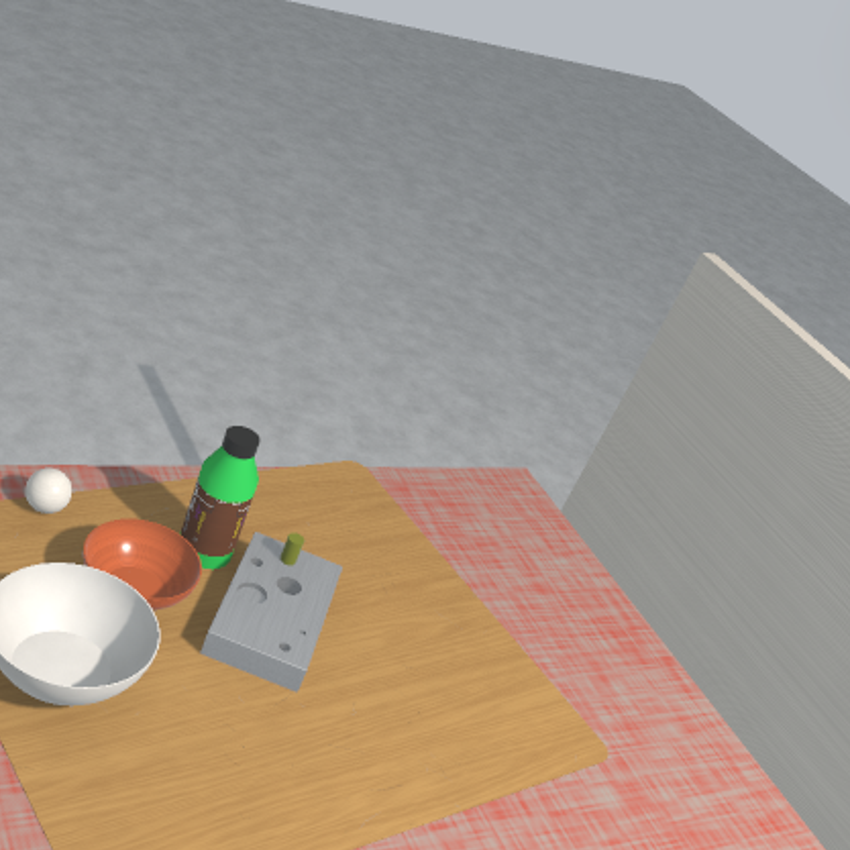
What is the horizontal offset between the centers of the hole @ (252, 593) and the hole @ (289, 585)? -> approximately 4 cm
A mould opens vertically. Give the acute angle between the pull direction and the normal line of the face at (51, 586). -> approximately 65 degrees
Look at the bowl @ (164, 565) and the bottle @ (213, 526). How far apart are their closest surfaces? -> approximately 2 cm
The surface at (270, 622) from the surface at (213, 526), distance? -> approximately 10 cm
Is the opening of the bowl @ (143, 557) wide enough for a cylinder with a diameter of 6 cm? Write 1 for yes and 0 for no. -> 1
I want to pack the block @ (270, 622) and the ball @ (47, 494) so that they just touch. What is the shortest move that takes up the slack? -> approximately 16 cm
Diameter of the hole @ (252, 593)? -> approximately 3 cm
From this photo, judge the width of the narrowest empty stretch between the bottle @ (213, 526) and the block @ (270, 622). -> approximately 1 cm
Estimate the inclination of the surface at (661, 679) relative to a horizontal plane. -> approximately 0 degrees
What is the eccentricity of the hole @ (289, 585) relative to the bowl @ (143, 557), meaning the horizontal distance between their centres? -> approximately 13 cm
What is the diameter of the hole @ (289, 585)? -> approximately 2 cm
